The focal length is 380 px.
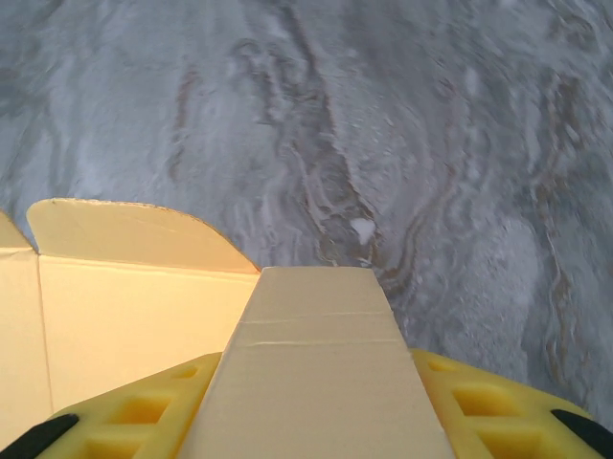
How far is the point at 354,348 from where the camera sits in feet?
0.26

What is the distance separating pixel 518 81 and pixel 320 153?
0.647ft

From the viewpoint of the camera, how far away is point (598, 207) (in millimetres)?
297

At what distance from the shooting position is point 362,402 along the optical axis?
0.06 m

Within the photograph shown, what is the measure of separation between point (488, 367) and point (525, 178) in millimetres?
157

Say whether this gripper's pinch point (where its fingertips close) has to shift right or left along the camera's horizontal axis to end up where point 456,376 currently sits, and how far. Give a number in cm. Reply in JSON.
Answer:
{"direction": "right", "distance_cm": 2.9}

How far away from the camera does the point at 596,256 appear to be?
284 mm

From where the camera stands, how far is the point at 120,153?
32.6 centimetres

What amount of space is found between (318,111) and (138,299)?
241 mm

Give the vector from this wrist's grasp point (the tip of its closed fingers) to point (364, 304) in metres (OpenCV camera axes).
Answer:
(0.014, -0.015, 0.008)

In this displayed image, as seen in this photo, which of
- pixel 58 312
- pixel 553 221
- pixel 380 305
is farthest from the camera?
pixel 553 221

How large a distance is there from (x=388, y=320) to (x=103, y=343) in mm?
130

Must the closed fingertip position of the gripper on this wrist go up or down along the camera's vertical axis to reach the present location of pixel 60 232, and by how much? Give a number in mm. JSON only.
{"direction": "up", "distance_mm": 34}

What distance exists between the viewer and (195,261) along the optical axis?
0.463ft

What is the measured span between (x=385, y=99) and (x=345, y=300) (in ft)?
0.91

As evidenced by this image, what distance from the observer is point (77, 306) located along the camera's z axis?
158 millimetres

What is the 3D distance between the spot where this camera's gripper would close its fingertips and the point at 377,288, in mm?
33

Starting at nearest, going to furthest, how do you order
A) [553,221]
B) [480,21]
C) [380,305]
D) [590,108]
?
[380,305] < [553,221] < [590,108] < [480,21]

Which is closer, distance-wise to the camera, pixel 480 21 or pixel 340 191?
pixel 340 191

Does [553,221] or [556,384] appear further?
[553,221]

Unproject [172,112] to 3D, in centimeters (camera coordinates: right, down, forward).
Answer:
(-12.3, -10.7, 33.9)

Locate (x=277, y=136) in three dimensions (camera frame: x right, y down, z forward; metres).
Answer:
(-0.027, -0.082, 0.327)

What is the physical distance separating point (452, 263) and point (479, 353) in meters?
0.07

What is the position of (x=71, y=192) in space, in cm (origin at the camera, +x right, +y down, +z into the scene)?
(-20.0, -3.2, 31.4)

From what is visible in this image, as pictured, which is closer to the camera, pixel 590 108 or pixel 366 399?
pixel 366 399

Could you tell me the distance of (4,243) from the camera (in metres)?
0.16

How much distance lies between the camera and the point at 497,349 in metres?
0.26
